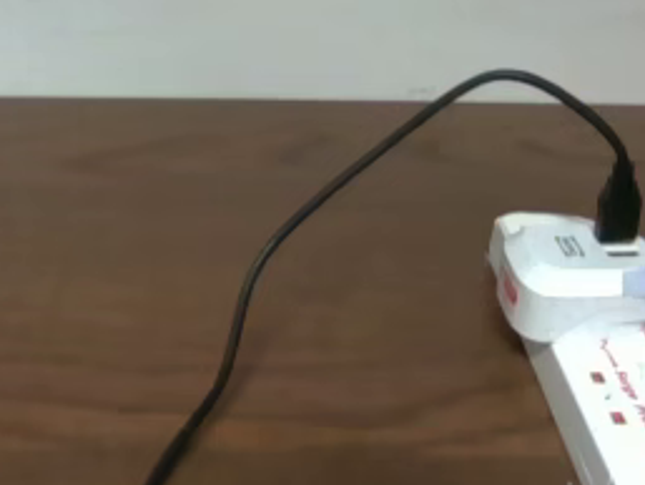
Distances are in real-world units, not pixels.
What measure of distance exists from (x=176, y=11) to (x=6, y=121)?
0.15 m

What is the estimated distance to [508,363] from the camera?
37.8 centimetres

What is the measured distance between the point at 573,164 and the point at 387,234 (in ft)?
0.53

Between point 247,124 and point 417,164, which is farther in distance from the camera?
point 247,124

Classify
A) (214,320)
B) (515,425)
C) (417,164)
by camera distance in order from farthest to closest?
(417,164)
(214,320)
(515,425)

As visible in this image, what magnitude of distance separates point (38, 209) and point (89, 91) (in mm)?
168

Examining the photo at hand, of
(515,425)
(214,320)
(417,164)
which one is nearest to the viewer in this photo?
(515,425)

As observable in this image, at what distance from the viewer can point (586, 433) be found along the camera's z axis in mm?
315

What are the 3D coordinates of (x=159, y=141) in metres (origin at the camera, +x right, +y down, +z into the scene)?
(-0.112, -0.069, 0.552)

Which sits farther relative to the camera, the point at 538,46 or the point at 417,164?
the point at 538,46

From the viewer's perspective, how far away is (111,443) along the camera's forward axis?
323 millimetres

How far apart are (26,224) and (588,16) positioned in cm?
41.8

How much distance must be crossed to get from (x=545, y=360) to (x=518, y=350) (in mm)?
30

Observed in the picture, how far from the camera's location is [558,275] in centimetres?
34.1

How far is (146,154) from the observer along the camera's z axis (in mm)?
537

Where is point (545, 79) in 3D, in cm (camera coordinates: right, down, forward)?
(16.8, -12.3, 62.4)

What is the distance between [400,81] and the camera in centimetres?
62.0

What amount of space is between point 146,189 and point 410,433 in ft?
0.80

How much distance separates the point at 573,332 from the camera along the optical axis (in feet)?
1.15

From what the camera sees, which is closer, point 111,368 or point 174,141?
point 111,368

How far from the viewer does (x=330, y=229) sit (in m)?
0.47

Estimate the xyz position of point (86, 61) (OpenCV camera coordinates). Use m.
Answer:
(-0.177, -0.135, 0.597)

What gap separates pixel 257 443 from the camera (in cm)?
32.8
